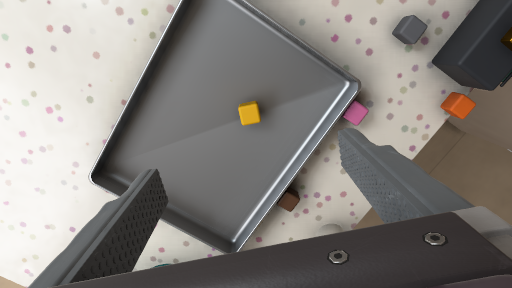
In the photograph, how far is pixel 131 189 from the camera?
15.8 cm

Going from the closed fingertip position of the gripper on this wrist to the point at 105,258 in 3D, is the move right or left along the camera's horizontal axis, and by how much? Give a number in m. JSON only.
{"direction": "left", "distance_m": 0.054}

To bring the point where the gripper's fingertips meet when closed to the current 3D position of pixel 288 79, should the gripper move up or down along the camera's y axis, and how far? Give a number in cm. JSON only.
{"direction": "up", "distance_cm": 8.6}

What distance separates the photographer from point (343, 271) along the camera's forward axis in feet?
0.200

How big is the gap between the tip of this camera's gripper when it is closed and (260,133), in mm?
172

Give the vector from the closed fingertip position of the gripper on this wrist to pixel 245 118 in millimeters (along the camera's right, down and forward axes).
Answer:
(-8, -42, 142)

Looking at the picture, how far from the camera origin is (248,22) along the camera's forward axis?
0.318m

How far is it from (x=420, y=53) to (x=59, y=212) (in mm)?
478

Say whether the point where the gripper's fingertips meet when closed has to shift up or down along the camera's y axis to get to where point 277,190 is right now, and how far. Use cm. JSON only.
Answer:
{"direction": "down", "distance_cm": 4.2}

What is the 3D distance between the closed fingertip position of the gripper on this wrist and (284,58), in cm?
18.4

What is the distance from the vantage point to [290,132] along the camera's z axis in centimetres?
35.5

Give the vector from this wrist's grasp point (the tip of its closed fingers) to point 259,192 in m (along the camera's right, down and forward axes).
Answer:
(0.008, 0.047, 0.193)

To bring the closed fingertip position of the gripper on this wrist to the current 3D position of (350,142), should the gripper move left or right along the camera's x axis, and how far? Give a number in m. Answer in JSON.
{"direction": "right", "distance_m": 0.053}

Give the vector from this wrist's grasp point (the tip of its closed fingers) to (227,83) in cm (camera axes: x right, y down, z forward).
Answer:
(-2.8, -8.2, 15.2)

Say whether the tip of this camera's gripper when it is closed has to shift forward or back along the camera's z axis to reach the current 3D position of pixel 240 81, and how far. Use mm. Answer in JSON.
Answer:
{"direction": "forward", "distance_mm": 151}

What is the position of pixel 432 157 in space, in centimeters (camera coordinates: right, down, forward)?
(78.3, 6.0, 133.6)

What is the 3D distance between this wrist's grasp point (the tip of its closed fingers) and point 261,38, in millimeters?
188

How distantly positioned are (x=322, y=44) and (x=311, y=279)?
0.307 meters

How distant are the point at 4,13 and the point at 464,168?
5.270 feet

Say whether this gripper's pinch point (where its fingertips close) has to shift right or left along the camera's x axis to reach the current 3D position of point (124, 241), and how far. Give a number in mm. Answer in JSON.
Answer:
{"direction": "left", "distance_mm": 54}
